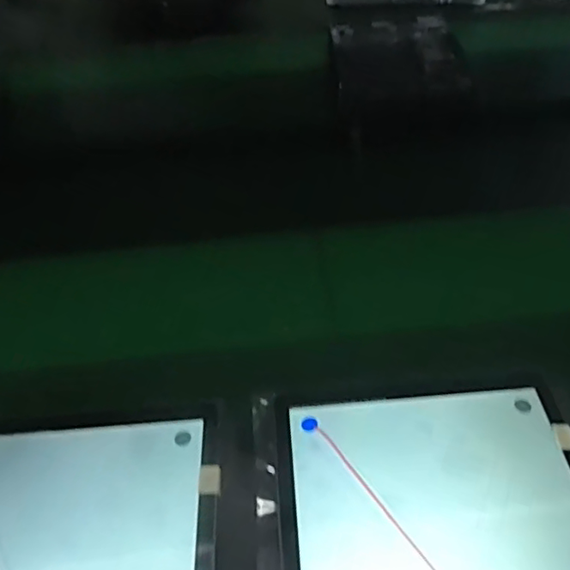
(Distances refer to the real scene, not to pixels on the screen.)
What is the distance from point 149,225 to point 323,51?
13.37 inches

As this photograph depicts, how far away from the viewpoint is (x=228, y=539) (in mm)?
306

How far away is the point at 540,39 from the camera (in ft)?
3.062

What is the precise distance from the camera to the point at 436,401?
1.154 feet

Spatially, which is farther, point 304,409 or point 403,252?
point 403,252

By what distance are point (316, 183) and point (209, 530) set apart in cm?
46.9

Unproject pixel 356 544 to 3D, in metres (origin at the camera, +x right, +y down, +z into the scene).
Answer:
(0.036, 0.129, 0.298)

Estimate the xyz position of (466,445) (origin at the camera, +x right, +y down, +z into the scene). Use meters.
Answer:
(0.101, 0.089, 0.330)

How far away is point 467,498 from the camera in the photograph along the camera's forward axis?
31.0cm

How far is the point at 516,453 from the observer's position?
1.066ft

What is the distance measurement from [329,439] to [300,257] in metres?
0.214

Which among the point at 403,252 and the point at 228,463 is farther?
the point at 403,252

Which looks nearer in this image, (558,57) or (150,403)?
(150,403)

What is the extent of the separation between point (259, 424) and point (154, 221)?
47.5cm

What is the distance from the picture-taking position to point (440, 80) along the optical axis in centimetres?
67.2

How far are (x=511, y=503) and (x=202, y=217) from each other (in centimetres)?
56.3

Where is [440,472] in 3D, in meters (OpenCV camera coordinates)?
(0.084, 0.100, 0.320)

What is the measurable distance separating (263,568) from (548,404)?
0.609ft

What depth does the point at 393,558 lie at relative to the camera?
29.2 centimetres

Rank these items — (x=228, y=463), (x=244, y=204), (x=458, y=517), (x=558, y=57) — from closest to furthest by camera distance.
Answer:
(x=458, y=517) < (x=228, y=463) < (x=244, y=204) < (x=558, y=57)

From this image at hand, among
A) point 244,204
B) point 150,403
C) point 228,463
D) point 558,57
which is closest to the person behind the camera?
point 228,463

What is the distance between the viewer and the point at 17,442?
0.354m

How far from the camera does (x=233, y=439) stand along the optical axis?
0.346 metres
